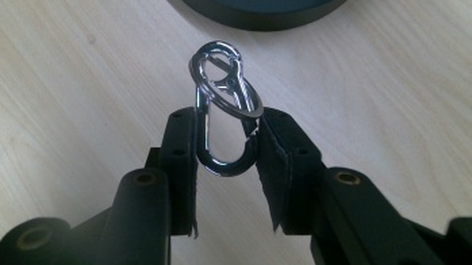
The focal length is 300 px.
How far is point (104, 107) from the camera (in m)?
0.19
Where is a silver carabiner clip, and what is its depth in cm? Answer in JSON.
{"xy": [246, 108], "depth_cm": 10.4}
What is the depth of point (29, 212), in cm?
18.7
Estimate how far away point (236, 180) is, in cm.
17.9
